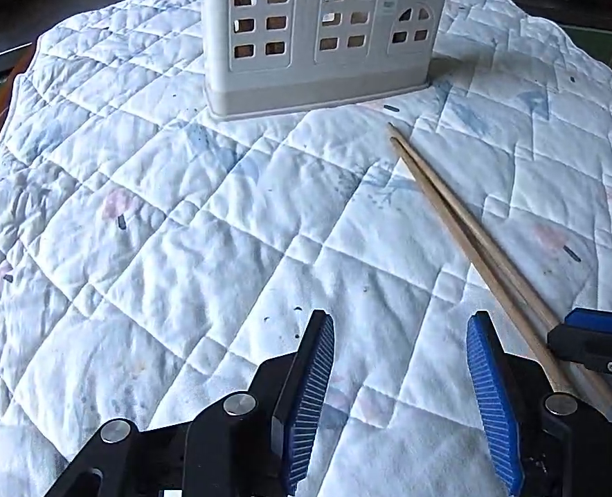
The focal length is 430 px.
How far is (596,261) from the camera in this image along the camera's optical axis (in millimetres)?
221

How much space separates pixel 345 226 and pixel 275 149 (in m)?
0.084

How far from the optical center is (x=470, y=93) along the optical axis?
13.86 inches

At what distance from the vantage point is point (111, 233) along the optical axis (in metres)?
0.235

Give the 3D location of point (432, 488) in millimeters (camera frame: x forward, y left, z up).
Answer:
(147, -45, -98)

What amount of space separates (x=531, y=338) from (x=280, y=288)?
0.419 feet

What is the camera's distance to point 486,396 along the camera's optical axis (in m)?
0.087

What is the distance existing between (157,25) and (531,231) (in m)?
0.459

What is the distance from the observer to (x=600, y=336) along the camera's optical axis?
0.506 ft

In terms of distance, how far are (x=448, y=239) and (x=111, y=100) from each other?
299 mm

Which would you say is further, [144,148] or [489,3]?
[489,3]

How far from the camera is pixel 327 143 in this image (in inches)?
11.29

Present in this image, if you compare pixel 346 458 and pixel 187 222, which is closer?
pixel 346 458

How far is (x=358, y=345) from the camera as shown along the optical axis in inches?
7.55

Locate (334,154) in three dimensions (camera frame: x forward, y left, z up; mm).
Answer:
(280, -18, 62)

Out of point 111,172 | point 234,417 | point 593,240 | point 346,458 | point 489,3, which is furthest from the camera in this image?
point 489,3

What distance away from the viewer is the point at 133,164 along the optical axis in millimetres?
276

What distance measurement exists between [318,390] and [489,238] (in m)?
0.168

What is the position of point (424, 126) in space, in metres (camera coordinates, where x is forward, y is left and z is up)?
(0.310, -0.089, 0.094)

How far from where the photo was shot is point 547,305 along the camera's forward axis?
0.201 meters

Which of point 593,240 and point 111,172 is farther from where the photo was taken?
point 111,172

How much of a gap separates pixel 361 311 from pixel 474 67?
320 millimetres

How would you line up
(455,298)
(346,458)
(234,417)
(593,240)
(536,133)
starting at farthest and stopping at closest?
(536,133), (593,240), (455,298), (346,458), (234,417)
